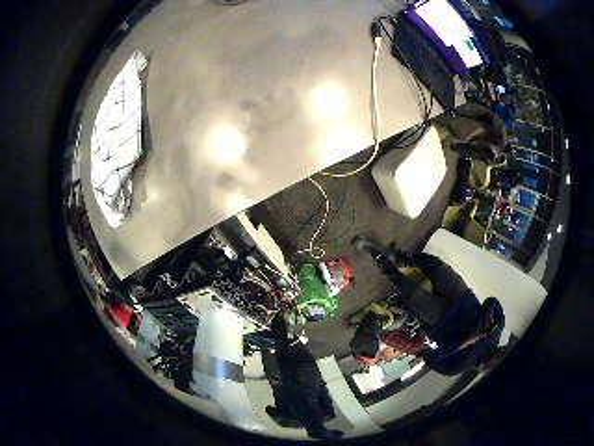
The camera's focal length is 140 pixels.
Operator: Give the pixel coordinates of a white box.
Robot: [413, 171]
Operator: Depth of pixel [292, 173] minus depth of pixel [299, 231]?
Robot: around -81.5 centimeters
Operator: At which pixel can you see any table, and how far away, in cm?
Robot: [260, 93], 19.5 centimeters
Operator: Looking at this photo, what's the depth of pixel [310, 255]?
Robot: around 116.4 centimeters
